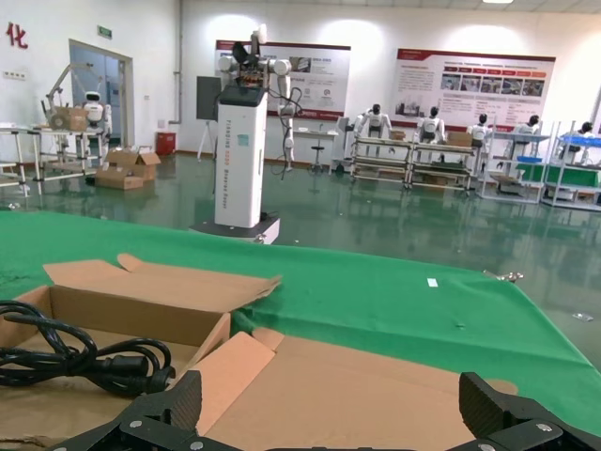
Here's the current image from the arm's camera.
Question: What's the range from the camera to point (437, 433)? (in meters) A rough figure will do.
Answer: 0.34 m

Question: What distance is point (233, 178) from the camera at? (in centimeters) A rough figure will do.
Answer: 258 cm

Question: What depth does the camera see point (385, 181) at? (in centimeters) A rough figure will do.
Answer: 620 cm

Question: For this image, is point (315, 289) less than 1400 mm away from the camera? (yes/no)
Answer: yes

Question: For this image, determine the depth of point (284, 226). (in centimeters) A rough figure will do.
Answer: 368 cm

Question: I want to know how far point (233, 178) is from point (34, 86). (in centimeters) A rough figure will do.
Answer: 391 cm

